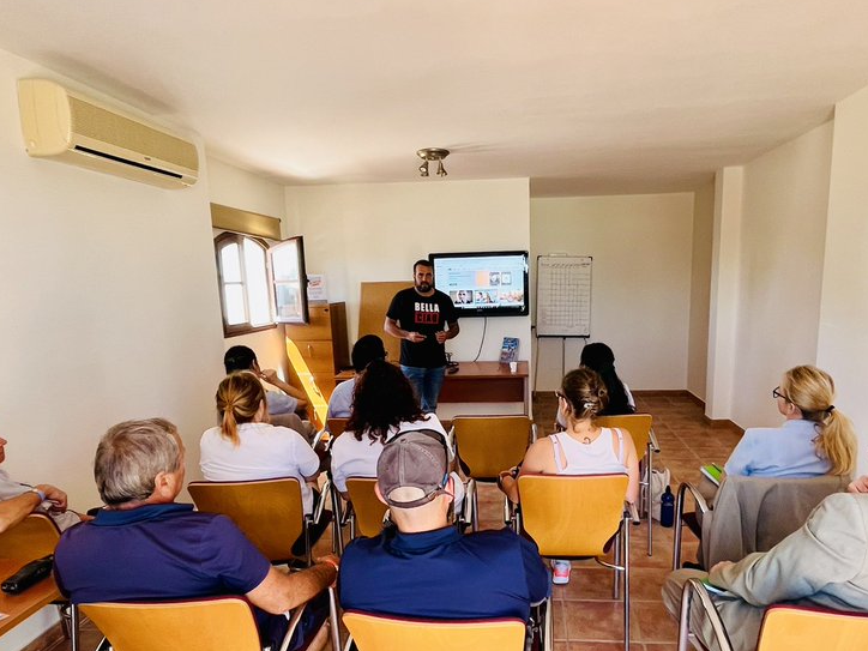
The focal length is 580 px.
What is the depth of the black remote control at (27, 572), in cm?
176.1
